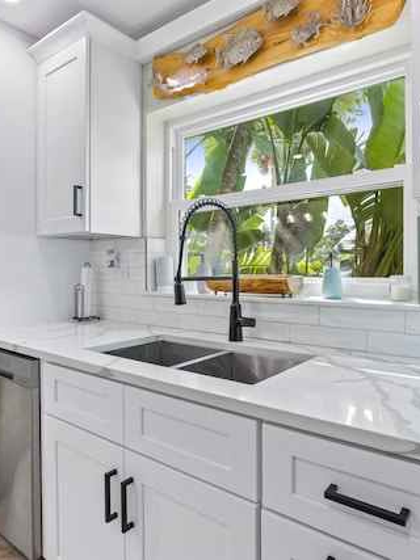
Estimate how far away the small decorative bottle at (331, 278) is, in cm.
162.9
